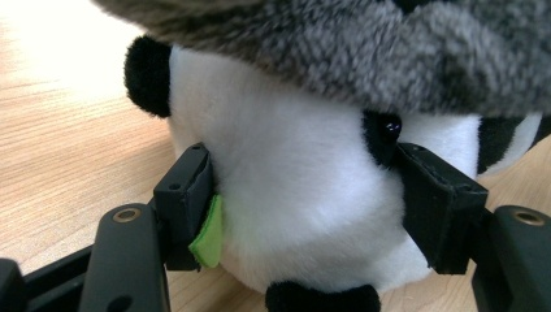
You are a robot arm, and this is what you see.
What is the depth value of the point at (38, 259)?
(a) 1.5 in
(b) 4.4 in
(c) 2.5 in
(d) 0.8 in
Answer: b
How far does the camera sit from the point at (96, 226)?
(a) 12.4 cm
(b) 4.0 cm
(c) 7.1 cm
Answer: a
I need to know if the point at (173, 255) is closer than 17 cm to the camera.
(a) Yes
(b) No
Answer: a
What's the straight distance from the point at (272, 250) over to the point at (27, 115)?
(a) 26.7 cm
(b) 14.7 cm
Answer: b
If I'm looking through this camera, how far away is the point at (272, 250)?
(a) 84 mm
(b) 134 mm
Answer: a
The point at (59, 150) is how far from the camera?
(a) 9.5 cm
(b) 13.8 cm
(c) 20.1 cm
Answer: b
